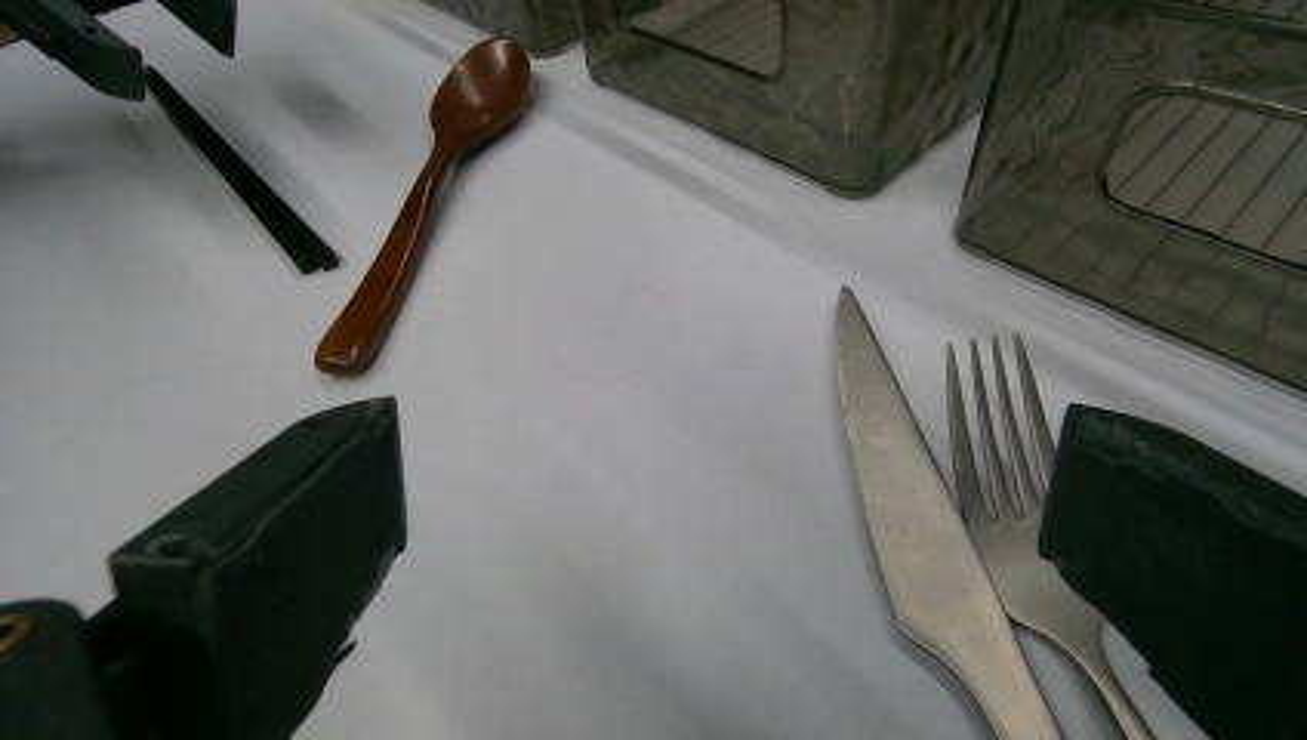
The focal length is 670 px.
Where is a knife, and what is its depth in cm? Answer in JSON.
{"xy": [950, 615], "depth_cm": 13.2}
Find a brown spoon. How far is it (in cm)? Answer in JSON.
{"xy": [479, 103], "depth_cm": 26.7}
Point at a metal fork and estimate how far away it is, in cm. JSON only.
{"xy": [1046, 608], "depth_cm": 13.2}
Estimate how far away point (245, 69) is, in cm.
35.2
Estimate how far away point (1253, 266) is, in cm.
15.0
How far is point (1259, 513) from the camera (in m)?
0.061
